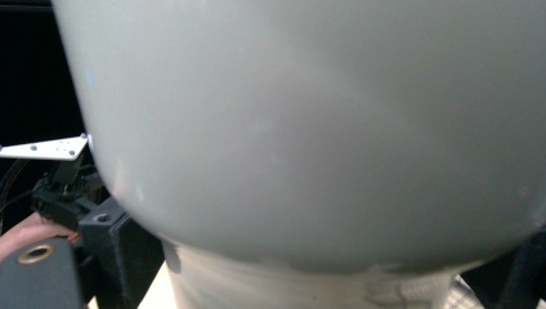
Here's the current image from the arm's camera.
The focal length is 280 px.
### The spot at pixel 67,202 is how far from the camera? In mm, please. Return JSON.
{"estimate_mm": 325}

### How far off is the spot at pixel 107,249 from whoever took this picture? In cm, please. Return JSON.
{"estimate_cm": 6.5}

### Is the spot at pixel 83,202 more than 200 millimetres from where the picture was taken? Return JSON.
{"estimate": true}

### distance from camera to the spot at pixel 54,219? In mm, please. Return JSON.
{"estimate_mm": 326}

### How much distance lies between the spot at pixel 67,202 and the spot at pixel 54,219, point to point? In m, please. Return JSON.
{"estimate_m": 0.026}

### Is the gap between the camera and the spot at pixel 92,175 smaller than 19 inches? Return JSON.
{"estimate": true}

